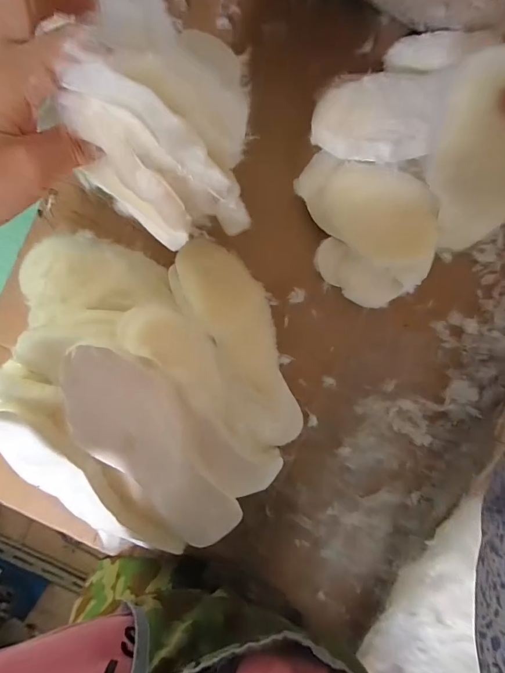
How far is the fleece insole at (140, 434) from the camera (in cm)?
33.1
